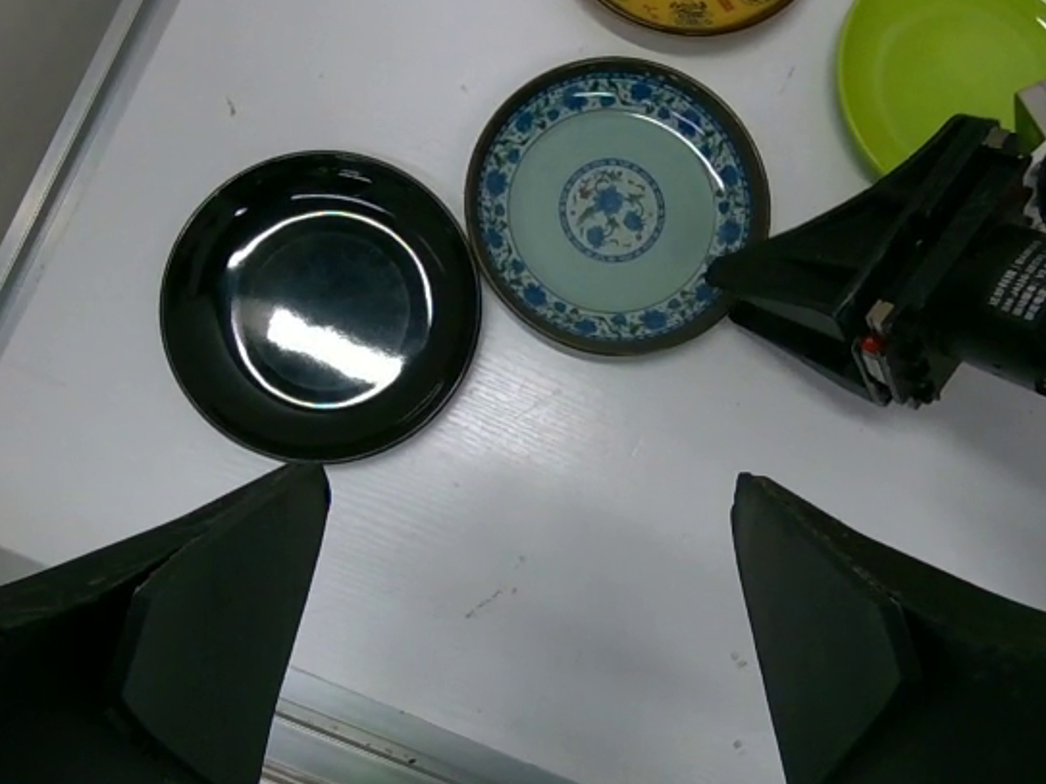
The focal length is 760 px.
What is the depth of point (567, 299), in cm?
37.5
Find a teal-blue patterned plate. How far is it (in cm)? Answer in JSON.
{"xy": [617, 178], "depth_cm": 38.4}
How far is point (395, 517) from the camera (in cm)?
36.5
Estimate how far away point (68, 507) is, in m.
0.356
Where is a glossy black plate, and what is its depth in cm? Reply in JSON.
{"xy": [320, 297], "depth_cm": 36.6}
